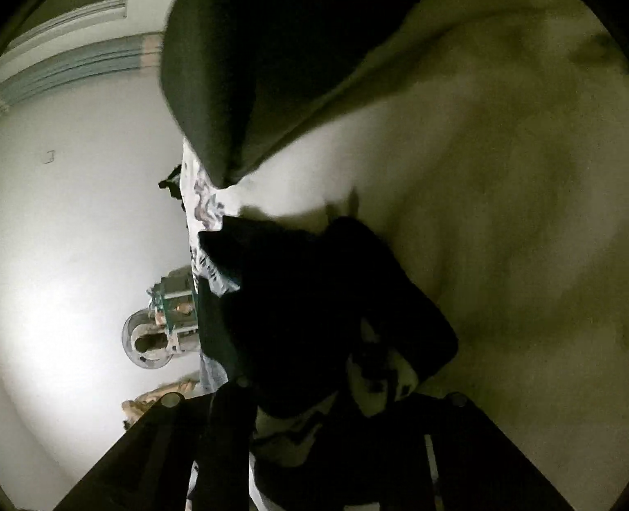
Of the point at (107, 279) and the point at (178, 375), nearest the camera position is the point at (107, 279).
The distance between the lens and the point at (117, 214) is 1.35 metres.
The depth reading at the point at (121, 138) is 1.25 metres.
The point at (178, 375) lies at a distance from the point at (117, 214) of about 1.39 metres.
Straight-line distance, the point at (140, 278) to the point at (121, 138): 1.05 metres.
